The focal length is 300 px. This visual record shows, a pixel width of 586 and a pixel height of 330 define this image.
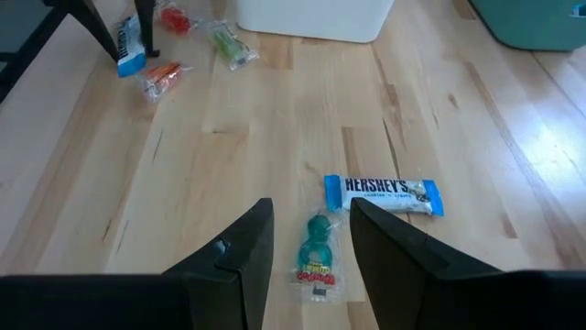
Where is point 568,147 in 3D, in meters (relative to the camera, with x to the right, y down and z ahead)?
(0.276, -0.016, 0.294)

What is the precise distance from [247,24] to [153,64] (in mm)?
119

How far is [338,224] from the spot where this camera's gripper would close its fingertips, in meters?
0.13

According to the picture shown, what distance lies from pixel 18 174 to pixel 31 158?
0.054ft

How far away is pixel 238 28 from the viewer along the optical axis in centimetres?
36.6

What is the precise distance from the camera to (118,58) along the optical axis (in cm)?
30.3

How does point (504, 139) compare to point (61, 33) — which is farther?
point (61, 33)

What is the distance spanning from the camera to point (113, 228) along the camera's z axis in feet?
0.71

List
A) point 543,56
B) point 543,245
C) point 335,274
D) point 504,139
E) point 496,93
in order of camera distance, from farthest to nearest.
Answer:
point 543,56 → point 496,93 → point 504,139 → point 543,245 → point 335,274

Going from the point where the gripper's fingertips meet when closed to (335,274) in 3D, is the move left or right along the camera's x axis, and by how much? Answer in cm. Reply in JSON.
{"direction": "right", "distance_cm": 2.1}

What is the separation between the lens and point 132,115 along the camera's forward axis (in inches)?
10.91

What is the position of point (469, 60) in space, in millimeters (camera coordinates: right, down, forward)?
(219, -127, 364)

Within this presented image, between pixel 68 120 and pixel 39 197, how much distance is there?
0.08 meters

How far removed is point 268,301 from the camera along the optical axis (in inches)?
7.79

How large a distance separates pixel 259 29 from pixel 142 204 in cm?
24.4

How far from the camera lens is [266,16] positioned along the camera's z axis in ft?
1.12

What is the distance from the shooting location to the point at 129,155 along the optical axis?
0.25m

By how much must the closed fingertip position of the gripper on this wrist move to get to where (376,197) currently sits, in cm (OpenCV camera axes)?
(5.6, 0.8, 12.4)

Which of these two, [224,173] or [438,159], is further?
[438,159]

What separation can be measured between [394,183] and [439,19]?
11.81 inches

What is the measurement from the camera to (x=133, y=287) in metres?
0.03

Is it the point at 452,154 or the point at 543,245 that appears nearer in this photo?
the point at 543,245

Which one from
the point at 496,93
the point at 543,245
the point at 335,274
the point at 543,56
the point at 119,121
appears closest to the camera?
the point at 335,274

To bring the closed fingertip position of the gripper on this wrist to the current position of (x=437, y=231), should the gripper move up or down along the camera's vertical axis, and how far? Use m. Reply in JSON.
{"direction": "down", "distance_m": 0.035}

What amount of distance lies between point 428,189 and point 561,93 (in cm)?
24.3

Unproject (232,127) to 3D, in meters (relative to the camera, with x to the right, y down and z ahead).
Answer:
(-0.055, -0.033, 0.277)

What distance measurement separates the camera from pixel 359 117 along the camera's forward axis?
0.30m
